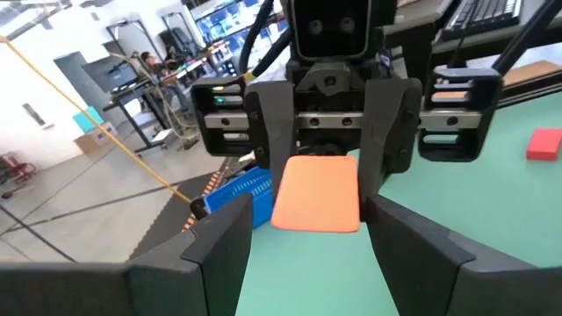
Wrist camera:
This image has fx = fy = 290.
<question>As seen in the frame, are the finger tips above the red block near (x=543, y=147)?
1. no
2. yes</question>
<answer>1.</answer>
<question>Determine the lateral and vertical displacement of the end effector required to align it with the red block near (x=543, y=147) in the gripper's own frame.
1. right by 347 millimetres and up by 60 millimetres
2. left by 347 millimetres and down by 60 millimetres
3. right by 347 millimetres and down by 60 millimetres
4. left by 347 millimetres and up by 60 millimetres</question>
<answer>3.</answer>
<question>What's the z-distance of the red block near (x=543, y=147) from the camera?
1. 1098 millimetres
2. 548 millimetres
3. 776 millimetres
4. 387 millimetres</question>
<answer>4.</answer>
